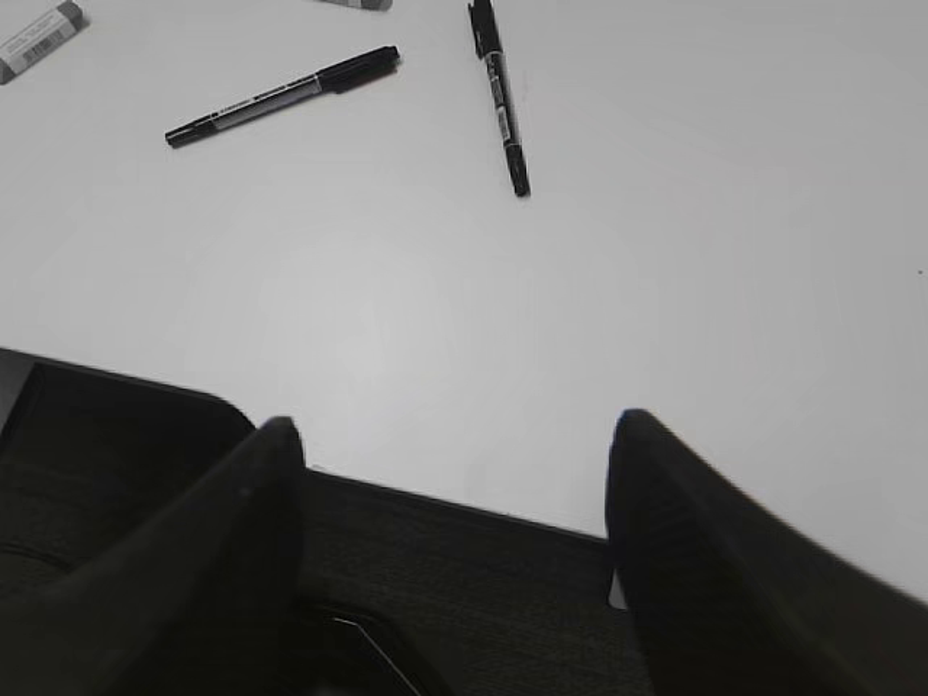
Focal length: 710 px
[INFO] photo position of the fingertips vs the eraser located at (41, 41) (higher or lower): lower
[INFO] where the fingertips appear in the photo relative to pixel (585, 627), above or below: above
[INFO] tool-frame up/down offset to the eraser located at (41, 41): up by 1.9 in
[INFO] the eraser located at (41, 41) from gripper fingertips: 17.1 in
